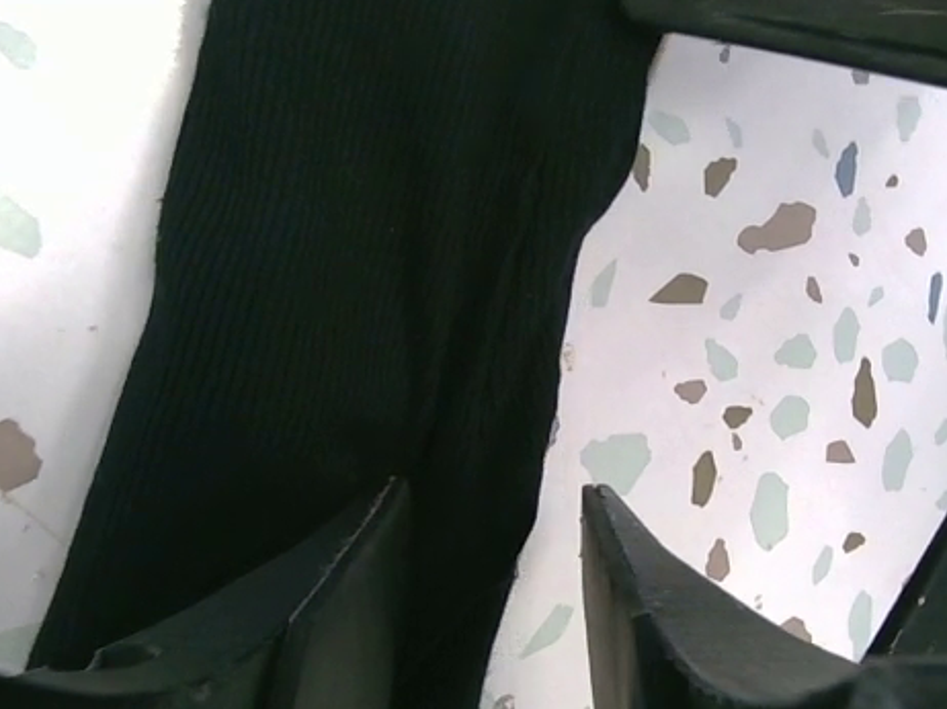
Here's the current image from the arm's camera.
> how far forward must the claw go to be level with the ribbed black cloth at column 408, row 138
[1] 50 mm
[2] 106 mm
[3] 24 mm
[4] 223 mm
[1]
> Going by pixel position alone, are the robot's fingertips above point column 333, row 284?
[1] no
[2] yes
[1]
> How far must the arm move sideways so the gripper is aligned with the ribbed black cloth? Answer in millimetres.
15 mm left
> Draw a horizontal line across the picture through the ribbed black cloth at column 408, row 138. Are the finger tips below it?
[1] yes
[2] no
[1]
